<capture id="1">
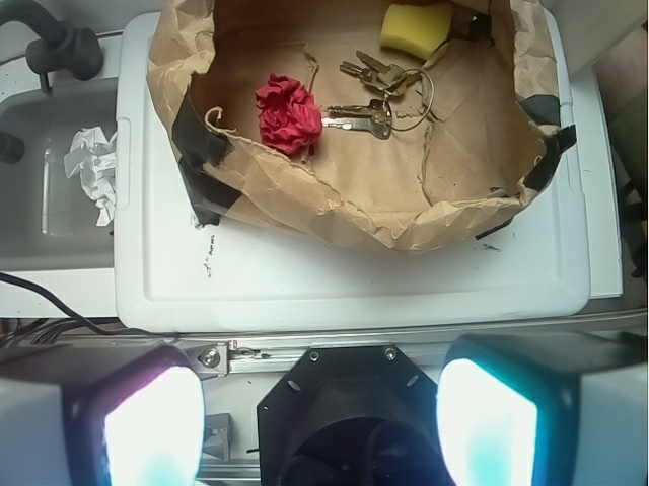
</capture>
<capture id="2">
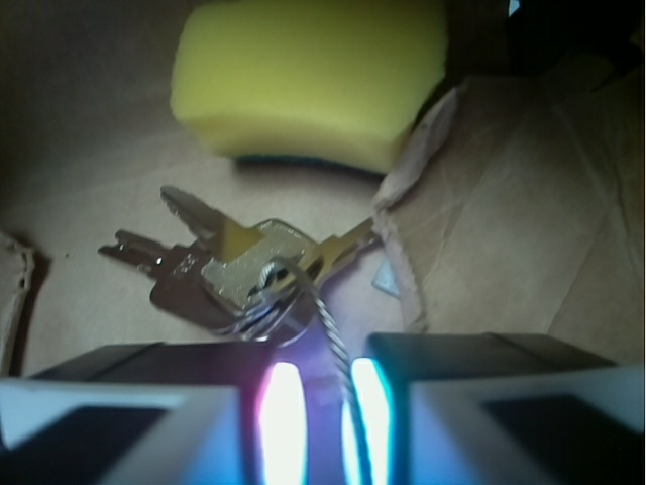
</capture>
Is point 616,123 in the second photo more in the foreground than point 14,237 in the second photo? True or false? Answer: True
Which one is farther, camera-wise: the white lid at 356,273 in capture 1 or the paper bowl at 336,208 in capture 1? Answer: white lid
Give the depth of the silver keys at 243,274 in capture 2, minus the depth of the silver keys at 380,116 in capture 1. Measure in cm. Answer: -21.4
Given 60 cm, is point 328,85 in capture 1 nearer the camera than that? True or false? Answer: True
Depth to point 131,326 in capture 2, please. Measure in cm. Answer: 8.3
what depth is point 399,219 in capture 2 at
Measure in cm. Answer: 7.6
